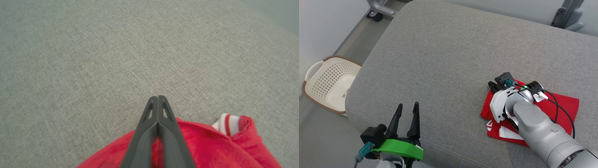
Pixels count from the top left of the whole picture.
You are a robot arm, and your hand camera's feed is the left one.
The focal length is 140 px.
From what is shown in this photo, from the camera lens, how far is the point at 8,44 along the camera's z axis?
0.166 m

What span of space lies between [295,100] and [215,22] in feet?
0.418

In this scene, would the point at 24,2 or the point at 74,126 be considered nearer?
the point at 74,126

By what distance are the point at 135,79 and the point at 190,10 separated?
0.456 feet

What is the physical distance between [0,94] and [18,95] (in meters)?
0.021

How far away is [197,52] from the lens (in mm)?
161

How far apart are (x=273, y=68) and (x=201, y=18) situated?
0.107 m

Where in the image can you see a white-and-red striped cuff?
(226, 123)

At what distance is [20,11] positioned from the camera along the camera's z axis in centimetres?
19.8

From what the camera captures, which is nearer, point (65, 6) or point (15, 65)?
point (15, 65)

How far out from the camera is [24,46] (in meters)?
0.163

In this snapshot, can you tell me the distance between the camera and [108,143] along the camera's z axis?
0.109 meters

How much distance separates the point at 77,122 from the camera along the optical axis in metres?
0.118

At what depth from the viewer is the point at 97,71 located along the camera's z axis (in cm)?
14.4

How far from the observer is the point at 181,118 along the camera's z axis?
0.120 m

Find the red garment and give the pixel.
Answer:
[213, 153]

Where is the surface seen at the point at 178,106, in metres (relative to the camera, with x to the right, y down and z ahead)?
(0.026, 0.020, 0.126)

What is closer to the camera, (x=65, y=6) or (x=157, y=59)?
(x=157, y=59)

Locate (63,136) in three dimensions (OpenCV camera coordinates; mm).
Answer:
(-69, 42, 113)
